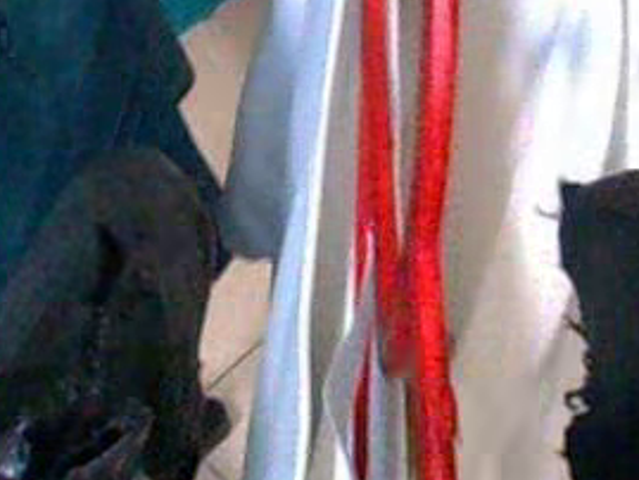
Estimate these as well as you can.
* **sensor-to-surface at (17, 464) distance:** 64 mm
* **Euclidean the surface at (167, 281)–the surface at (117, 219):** 7 mm
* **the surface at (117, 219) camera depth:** 83 mm
